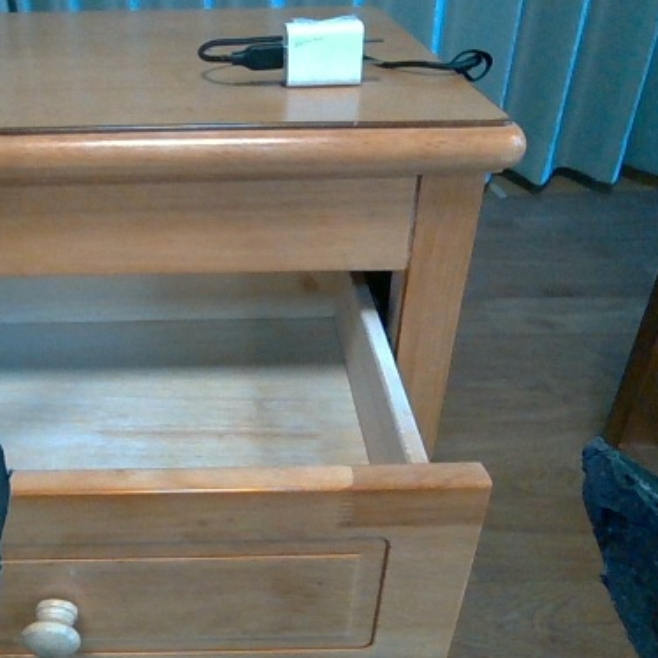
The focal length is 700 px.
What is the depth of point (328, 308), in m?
0.563
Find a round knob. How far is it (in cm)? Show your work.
Pixel: (51, 639)
Edge pixels: (46, 601), (53, 657)
Size in pixels = √((53 − 46)² + (657 − 601)²) = 56 px
Physical size ≈ 2.3 cm
Distance from the camera = focal length × physical size ÷ size in pixels = 700 × 2.3 ÷ 56 = 28.7 cm
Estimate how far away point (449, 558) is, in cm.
29.6
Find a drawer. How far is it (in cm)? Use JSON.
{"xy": [231, 498], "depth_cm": 27.6}
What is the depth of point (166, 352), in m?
0.534
